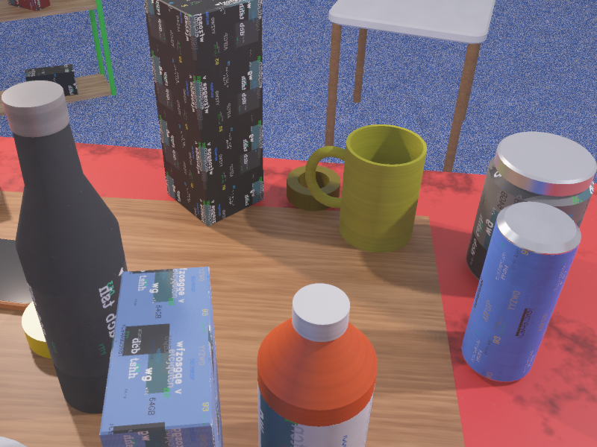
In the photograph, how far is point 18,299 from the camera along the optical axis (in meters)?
0.523

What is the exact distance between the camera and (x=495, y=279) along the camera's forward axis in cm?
42.9

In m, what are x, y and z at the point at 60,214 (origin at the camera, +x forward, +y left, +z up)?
(0.355, 0.131, 0.005)

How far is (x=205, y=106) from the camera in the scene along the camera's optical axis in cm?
54.1

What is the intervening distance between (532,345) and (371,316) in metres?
0.130

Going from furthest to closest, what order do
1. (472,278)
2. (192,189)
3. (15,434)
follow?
(192,189) > (472,278) > (15,434)

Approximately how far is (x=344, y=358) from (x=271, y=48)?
251.5cm

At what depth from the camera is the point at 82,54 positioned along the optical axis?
2.624 m

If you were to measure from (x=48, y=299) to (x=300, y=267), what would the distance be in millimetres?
245

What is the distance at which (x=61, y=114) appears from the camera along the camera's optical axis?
33.1 cm

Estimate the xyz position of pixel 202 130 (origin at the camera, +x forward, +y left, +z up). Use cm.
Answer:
(55.1, 8.2, 8.0)

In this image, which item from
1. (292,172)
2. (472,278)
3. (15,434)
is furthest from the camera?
(292,172)

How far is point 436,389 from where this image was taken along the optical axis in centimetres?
47.3

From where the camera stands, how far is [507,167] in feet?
1.616

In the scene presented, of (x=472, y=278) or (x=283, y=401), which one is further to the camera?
(x=472, y=278)

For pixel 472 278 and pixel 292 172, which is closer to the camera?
pixel 472 278

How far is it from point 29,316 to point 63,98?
22.8cm

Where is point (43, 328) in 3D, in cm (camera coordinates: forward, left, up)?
(40.8, 16.2, -6.7)

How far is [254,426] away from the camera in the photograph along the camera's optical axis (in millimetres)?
444

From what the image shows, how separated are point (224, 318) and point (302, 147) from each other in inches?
63.38

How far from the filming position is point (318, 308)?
1.087ft

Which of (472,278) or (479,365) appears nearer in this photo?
(479,365)

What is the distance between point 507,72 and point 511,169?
7.488ft
